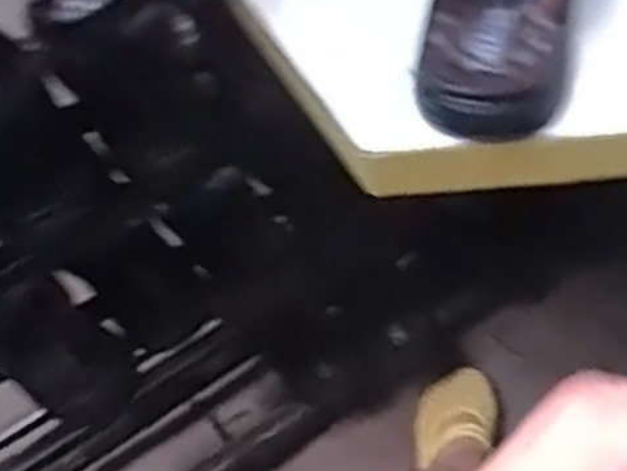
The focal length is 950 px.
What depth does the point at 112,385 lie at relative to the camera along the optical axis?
89.2 centimetres

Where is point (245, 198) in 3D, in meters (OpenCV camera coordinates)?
(-0.064, -0.038, 0.981)

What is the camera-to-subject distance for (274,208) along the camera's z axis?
3.198 feet

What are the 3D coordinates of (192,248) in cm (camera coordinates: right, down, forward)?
(-11.6, 1.2, 99.3)

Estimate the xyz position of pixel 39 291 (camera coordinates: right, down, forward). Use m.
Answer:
(-0.241, 0.049, 0.928)

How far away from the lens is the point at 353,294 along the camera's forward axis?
3.892 feet

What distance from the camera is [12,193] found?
786mm

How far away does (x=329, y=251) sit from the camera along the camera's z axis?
102.2 centimetres

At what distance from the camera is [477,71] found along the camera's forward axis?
1.596 feet

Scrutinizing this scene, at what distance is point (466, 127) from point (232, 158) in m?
0.513

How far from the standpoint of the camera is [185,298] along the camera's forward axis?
0.967 meters

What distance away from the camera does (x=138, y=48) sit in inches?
31.62

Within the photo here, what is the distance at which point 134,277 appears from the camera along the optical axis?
963 mm

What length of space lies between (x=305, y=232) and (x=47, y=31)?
0.993 feet

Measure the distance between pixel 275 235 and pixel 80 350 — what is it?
0.692 ft
